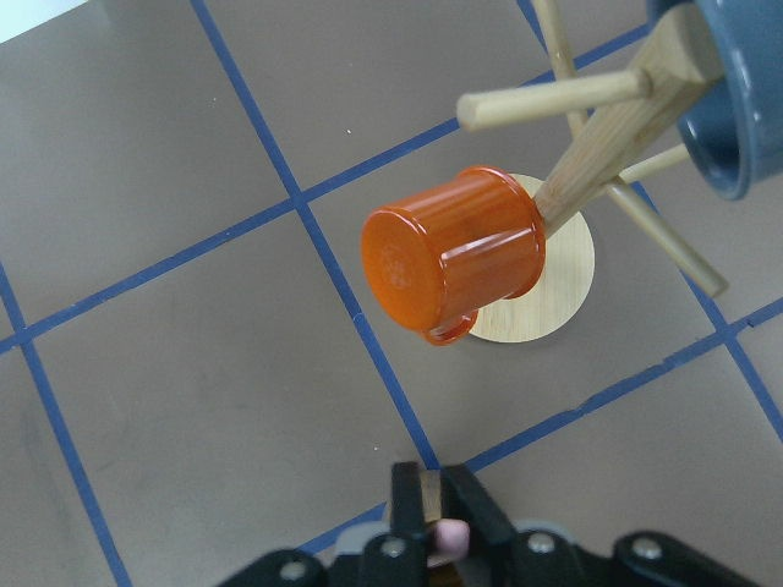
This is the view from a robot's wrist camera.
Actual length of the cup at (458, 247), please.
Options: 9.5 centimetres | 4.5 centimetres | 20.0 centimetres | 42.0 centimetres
9.5 centimetres
